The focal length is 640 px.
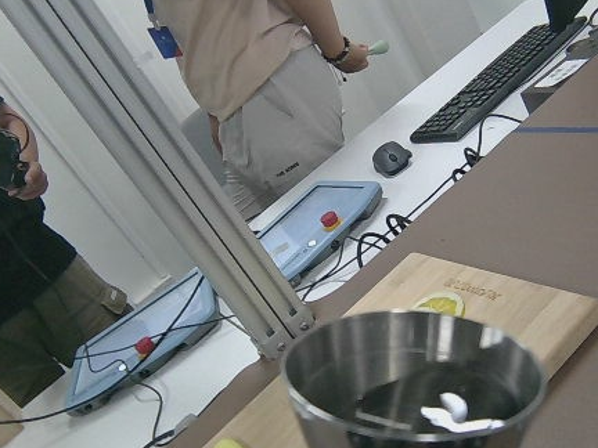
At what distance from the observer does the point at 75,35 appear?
0.559 m

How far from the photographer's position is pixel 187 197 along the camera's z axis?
0.612 metres

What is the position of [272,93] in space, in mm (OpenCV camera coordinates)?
(-59, -290, 1448)

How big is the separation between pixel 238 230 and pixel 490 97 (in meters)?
0.734

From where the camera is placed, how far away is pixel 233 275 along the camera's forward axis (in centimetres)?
64.0

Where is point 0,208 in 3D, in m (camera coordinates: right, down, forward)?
(-0.655, -0.034, 1.483)

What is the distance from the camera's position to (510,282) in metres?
0.533

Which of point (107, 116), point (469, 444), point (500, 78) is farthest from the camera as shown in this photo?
point (500, 78)

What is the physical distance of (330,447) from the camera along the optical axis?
0.167m

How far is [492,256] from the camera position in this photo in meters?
0.611

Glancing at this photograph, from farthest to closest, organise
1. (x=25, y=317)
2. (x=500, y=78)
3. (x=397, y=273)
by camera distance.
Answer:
1. (x=25, y=317)
2. (x=500, y=78)
3. (x=397, y=273)

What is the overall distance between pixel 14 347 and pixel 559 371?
1.375m

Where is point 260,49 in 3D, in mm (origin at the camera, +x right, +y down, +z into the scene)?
(-79, -372, 1392)

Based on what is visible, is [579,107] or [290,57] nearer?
[579,107]

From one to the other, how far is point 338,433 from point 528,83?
1.163 m

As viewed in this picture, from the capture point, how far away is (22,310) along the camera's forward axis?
1.521 m

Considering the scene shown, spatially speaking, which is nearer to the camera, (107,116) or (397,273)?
(107,116)

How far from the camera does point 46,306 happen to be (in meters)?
1.540

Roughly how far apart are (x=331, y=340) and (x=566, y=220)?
455mm

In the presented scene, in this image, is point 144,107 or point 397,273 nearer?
point 144,107

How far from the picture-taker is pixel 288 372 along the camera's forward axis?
18.9 centimetres

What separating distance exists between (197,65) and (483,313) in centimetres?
107.8

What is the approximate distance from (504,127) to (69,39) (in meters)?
0.761
